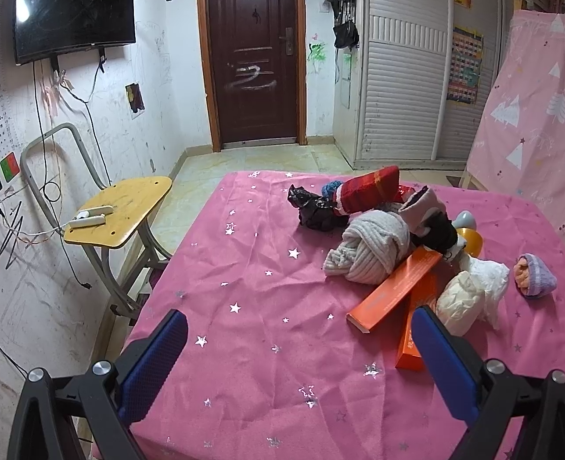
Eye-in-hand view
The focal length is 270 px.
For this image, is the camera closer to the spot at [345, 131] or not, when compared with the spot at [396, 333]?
no
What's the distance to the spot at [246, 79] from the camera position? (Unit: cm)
221.4 centimetres
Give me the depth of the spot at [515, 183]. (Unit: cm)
110.0 centimetres
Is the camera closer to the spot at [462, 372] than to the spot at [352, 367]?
yes
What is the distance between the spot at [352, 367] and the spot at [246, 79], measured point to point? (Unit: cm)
255.6 centimetres
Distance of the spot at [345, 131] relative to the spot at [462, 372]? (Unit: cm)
229.0 centimetres
